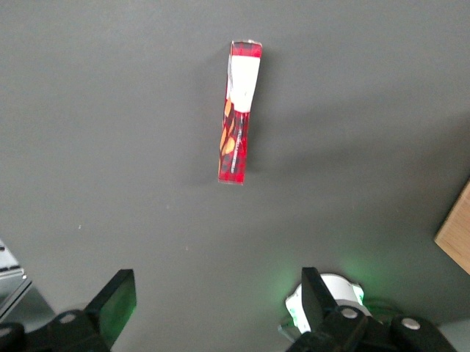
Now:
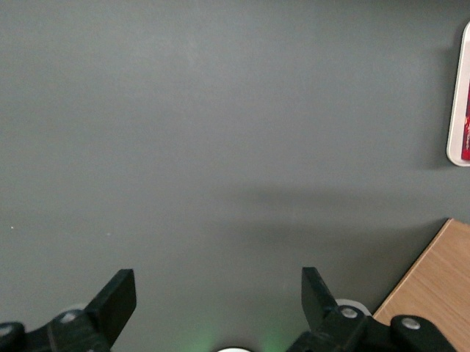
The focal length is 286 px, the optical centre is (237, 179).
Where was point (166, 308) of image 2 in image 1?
[243, 257]
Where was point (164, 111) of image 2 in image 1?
[181, 62]
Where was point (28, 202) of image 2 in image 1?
[83, 198]
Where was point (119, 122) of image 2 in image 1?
[138, 90]
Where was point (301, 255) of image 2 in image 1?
[365, 170]
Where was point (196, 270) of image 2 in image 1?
[262, 215]
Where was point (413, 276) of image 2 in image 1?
out of view
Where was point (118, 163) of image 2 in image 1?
[153, 134]
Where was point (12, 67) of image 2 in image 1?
[13, 67]
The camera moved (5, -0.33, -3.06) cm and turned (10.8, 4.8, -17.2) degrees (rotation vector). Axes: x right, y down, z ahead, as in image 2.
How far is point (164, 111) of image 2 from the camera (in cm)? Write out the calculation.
In image 1: (181, 62)
Lens distortion: small
Corrected for the turn = (181, 62) rotated by (-10.8, -4.8, 17.2) degrees = (188, 105)
Parallax in x = 188 − 164 = 24 px
Pixels from centre = 188 − 237 = -49 px
Depth = (focal length × move right − pixels from centre × move ahead) ÷ parallax = (286 × 5 − (-49) × (-3.06)) ÷ 24 = (1430 − 149.94) ÷ 24 = 1280.06 ÷ 24 = 53.3 cm
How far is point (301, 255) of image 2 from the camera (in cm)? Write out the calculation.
In image 1: (365, 170)
Lens distortion: small
Corrected for the turn = (365, 170) rotated by (-10.8, -4.8, 17.2) degrees = (329, 258)
Parallax in x = 329 − 301 = 28 px
Pixels from centre = 329 − 237 = 92 px
Depth = (focal length × move right − pixels from centre × move ahead) ÷ parallax = (286 × 5 − 92 × (-3.06)) ÷ 28 = (1430 − (-281.52)) ÷ 28 = 1711.52 ÷ 28 = 61.1 cm
